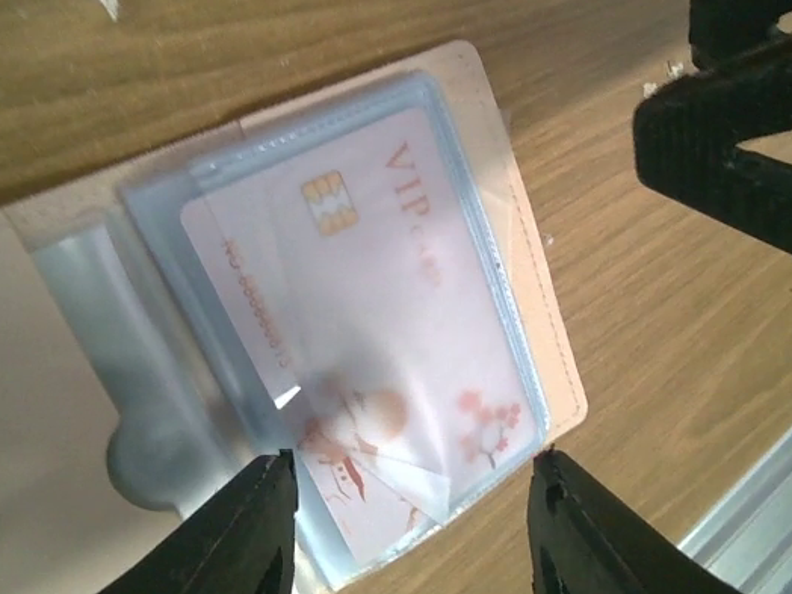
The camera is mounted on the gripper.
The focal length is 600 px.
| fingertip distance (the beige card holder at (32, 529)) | 7 cm. |
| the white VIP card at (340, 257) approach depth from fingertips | 4 cm. |
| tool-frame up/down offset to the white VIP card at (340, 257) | Up by 2 cm. |
